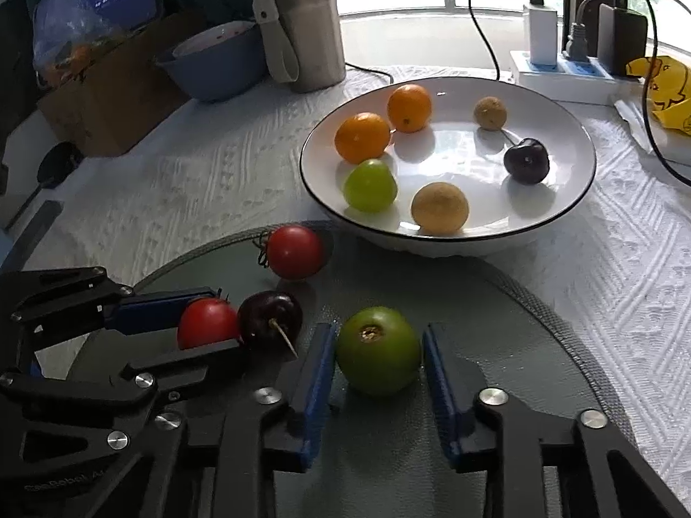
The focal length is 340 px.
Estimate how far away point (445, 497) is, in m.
0.093
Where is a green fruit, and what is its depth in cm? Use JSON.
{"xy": [379, 350], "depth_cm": 10.8}
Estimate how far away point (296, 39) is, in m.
0.290
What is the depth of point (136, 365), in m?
0.095
